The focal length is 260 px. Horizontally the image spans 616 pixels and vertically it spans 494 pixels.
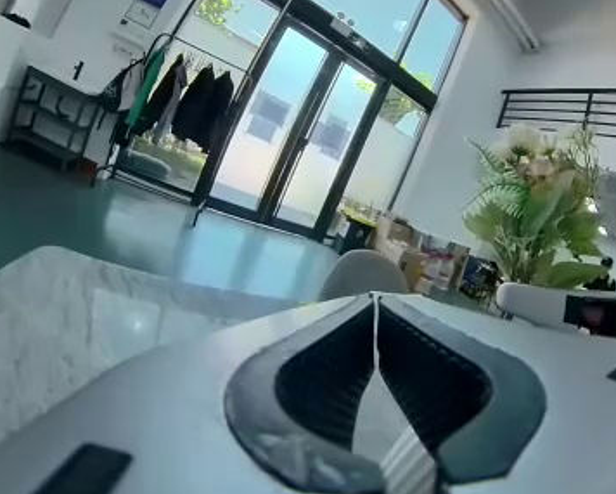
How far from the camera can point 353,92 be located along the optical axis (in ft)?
9.812

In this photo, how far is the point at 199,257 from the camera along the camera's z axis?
6.783 feet

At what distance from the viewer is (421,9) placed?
258.8 cm

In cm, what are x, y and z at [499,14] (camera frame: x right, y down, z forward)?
(313.9, -384.8, 247.5)

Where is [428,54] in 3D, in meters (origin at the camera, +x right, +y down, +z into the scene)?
(1.771, -2.931, 2.996)

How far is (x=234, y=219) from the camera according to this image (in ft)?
10.510

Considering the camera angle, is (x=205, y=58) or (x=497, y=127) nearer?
(x=205, y=58)

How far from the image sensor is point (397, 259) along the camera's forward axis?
3.065 m

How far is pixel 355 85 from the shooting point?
9.707 feet

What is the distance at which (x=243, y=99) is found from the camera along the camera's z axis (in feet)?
8.716

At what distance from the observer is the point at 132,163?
2657mm

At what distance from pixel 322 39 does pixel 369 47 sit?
660 millimetres

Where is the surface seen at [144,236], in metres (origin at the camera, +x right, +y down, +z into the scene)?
(-1.241, -0.024, 1.959)

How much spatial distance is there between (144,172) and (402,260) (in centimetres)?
310.4

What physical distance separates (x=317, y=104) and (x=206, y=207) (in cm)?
181.1

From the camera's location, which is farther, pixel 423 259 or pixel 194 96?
pixel 423 259

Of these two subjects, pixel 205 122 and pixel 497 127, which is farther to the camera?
pixel 497 127

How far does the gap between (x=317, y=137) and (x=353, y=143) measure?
52.3 cm

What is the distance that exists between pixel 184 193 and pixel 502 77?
5454 millimetres

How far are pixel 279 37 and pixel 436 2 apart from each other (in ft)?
9.159

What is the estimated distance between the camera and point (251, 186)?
123.95 inches
